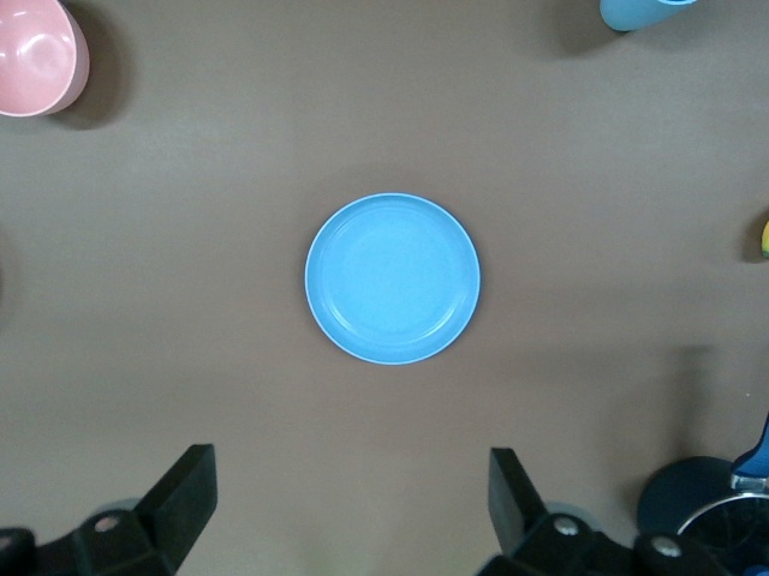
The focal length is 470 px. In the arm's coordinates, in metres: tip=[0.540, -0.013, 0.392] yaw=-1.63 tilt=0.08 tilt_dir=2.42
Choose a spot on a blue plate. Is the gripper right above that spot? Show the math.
Blue plate: at (393, 270)
Going straight down, the gripper lands at: (390, 283)
Offset right in the image ≈ 0.004 m
Offset up in the image ≈ 0.015 m
Image right, in the arm's axes = (cos(yaw), sin(yaw)) = (cos(-1.63), sin(-1.63)) = (-0.059, -0.998)
Image up, in the arm's axes = (-sin(yaw), cos(yaw)) = (0.998, -0.059)
Move = offset right · image right + offset up · image up = 0.004 · (-0.059, -0.998) + 0.015 · (0.998, -0.059) = (0.015, -0.005) m
Target = tip + move = (0.540, -0.013) + (0.015, -0.005) = (0.555, -0.018) m
Distance to move = √(0.015² + (-0.005)²) = 0.016 m
Lined up (within 0.02 m)? 0.016 < 0.02, so yes
